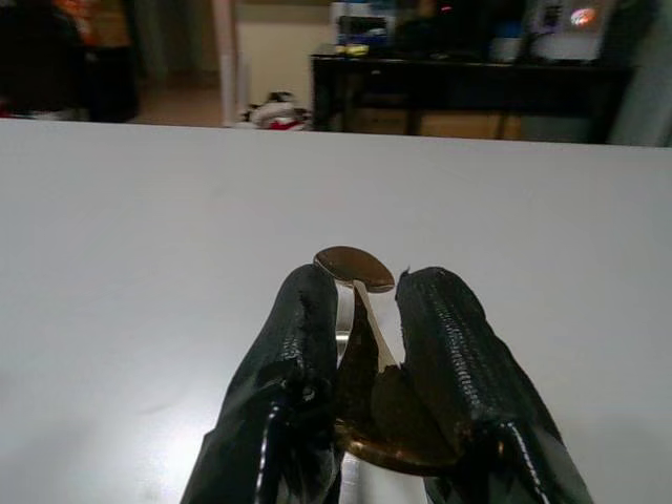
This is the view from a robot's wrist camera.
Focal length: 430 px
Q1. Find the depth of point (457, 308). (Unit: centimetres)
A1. around 7.5 centimetres

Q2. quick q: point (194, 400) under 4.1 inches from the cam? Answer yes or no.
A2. no

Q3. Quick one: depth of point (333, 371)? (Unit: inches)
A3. around 2.7 inches

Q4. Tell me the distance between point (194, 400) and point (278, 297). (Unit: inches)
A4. around 5.6 inches

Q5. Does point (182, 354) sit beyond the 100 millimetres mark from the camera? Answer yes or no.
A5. yes

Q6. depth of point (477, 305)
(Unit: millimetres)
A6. around 80 millimetres

